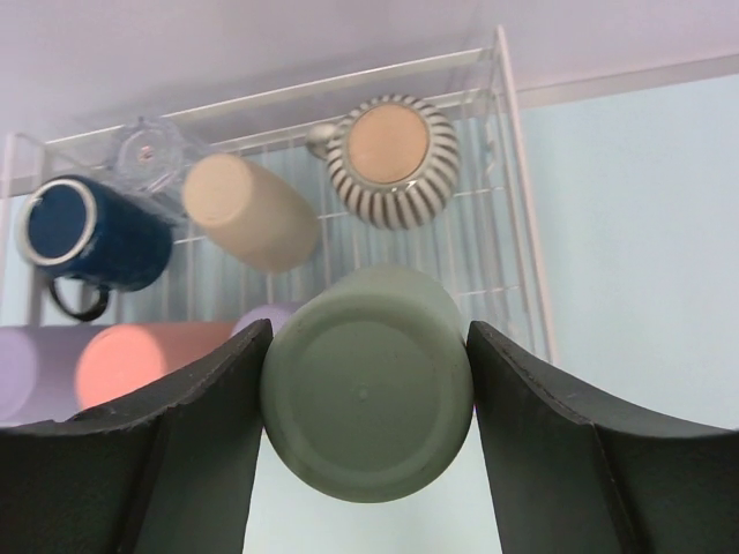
| salmon cup position in the image | column 150, row 352 |
| ribbed mug position in the image | column 390, row 161 |
| pixel of the green cup | column 367, row 398 |
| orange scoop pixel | Orange scoop not found. |
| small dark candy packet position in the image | Not in the image. |
